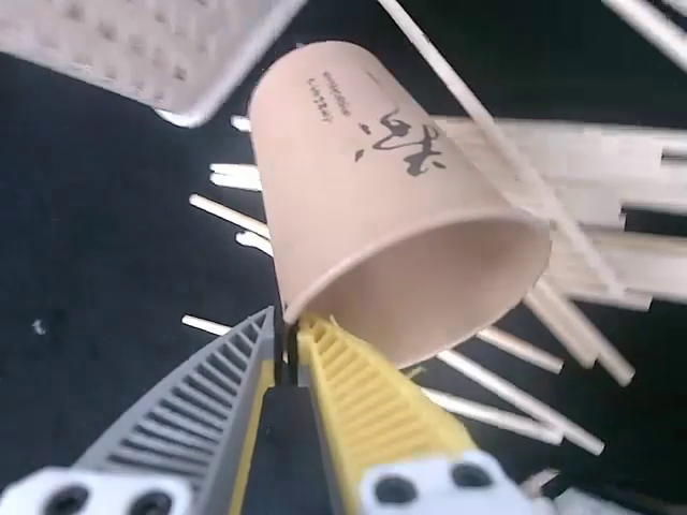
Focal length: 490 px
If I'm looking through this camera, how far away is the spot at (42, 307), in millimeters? 301 mm
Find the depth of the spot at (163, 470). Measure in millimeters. 79 mm
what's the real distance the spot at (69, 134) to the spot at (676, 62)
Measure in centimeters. 32.0 cm
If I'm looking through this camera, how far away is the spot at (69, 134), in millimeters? 296 mm
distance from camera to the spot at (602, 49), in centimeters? 21.9 cm
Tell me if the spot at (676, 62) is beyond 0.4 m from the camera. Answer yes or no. no
